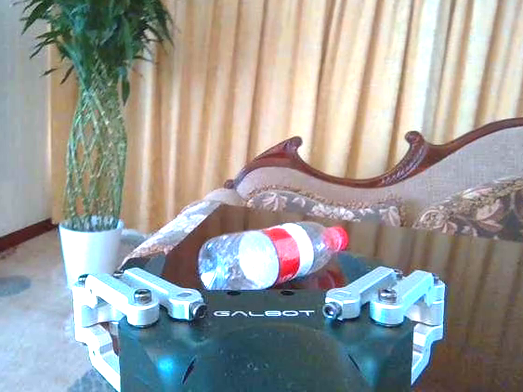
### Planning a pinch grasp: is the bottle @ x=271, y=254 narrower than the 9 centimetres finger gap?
Yep

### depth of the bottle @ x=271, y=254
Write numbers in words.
Thirty-eight centimetres

